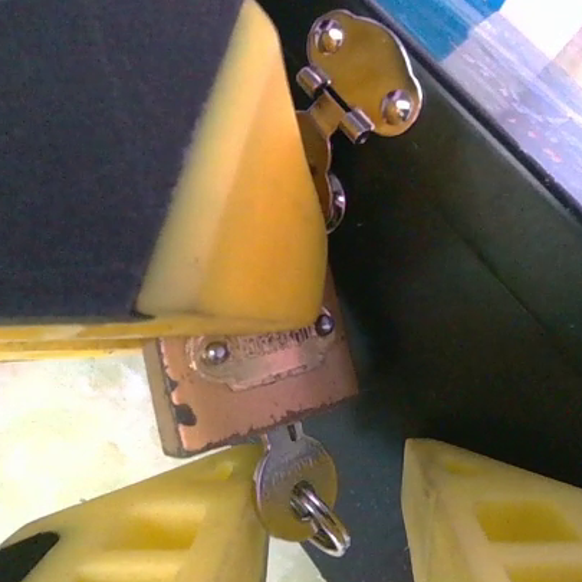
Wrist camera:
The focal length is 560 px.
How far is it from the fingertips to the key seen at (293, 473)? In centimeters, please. Roughly 1.3 centimeters
